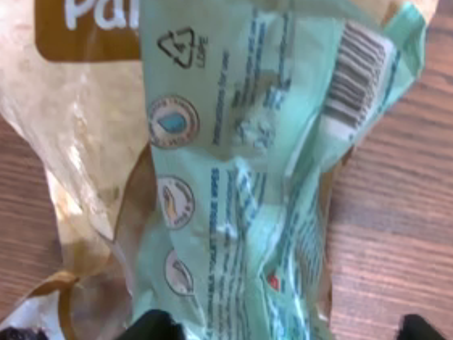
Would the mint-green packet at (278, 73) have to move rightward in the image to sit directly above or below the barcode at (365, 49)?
yes

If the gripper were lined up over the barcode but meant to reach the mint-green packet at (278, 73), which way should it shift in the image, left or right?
left

